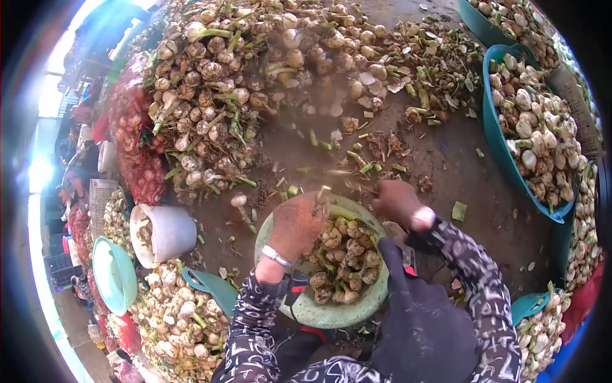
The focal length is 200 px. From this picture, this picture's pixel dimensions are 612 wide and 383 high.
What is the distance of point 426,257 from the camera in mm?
469

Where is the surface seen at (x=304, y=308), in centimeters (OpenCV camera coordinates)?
(-2.1, 30.3, 51.0)

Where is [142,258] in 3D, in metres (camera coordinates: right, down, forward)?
(-0.683, 0.221, 0.551)

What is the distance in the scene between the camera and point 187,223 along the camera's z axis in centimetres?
69.9

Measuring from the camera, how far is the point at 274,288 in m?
0.296

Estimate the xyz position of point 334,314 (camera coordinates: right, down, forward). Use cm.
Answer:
(6.3, 31.0, 48.2)

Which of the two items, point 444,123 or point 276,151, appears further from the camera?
point 276,151

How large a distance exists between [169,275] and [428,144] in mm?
898

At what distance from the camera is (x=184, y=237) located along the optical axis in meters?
0.678

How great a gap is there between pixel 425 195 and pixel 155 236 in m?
0.859

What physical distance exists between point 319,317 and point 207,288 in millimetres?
351

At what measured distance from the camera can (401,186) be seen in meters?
0.371

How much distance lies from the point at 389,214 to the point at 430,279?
0.327 meters

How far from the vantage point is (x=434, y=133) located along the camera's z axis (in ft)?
1.509

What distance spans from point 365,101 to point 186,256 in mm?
959

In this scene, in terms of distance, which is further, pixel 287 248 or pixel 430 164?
pixel 430 164

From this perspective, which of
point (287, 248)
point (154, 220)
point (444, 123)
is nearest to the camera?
point (287, 248)

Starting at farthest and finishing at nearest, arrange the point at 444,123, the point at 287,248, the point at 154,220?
the point at 154,220
the point at 444,123
the point at 287,248

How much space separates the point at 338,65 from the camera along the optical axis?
44.4 cm

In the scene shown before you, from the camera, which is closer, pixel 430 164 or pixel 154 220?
pixel 430 164

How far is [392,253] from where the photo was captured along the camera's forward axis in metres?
0.304

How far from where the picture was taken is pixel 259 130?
2.001 feet

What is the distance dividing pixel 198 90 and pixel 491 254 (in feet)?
3.437
